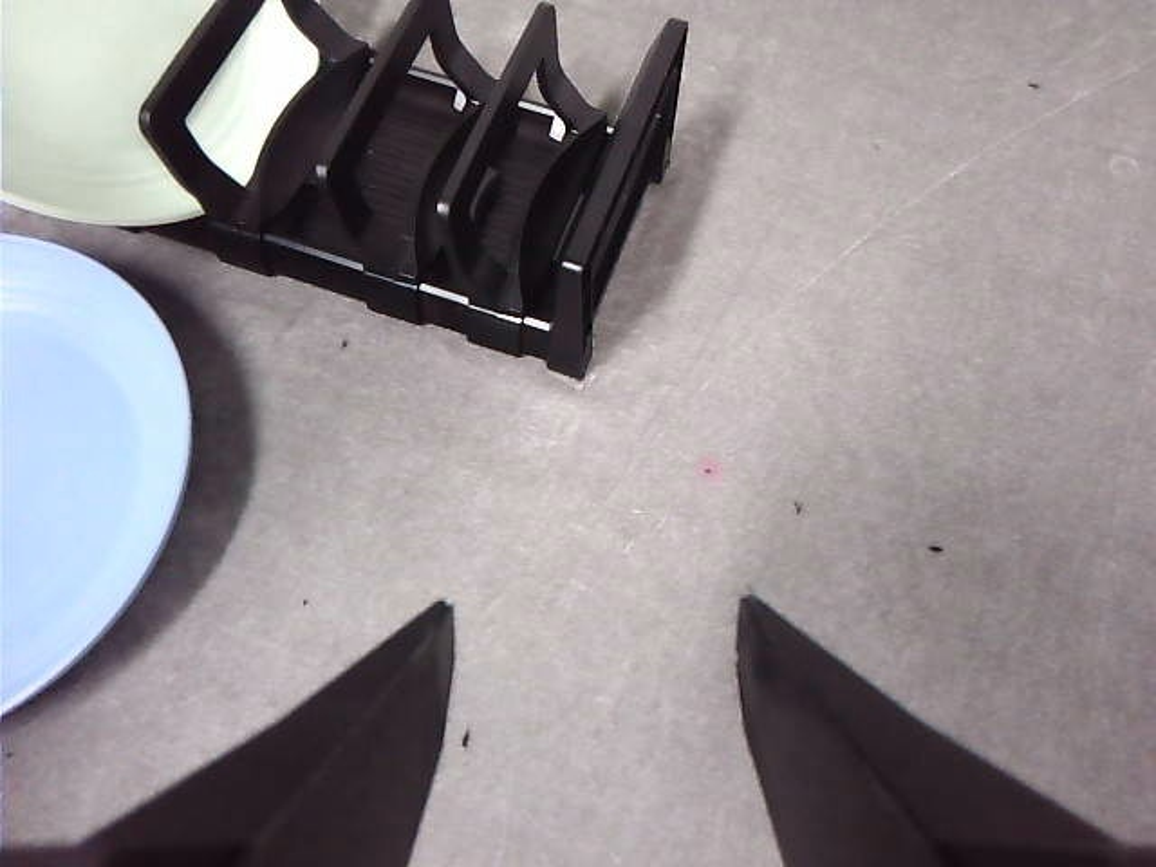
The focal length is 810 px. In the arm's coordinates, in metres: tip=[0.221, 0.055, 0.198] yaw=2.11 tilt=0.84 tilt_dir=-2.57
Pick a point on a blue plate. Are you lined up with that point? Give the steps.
Blue plate: pixel (71, 470)
Going straight down, the gripper lands at: (608, 750)
Offset right in the picture ≈ -0.206 m
Offset up in the picture ≈ 0.098 m
Picture right, in the arm's axes = (cos(yaw), sin(yaw)) = (cos(2.11), sin(2.11)) = (-0.513, 0.858)
Picture up, in the arm's axes = (-sin(yaw), cos(yaw)) = (-0.858, -0.513)
Move = offset right · picture right + offset up · picture up = -0.206 · (-0.513, 0.858) + 0.098 · (-0.858, -0.513) = (0.022, -0.227) m
Goal = tip + move = (0.221, 0.055) + (0.022, -0.227) = (0.243, -0.172) m
Length of the move = √(0.022² + (-0.227)²) = 0.228 m
Lined up (within 0.02 m)? 0.228 ≥ 0.02, so no
